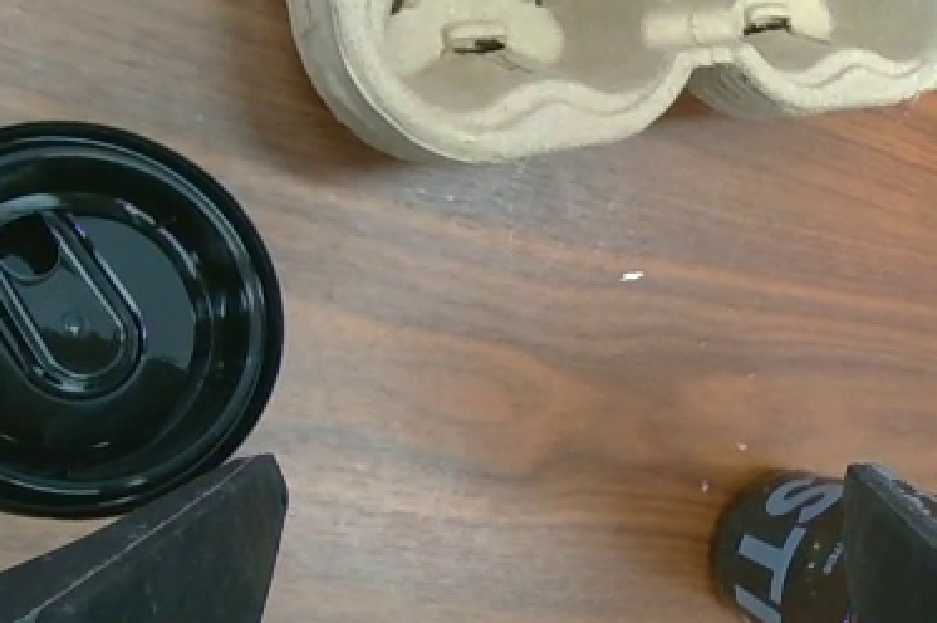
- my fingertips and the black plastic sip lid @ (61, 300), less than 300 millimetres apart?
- yep
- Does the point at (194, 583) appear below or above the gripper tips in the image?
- below
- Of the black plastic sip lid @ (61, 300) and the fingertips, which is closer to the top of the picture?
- the black plastic sip lid @ (61, 300)
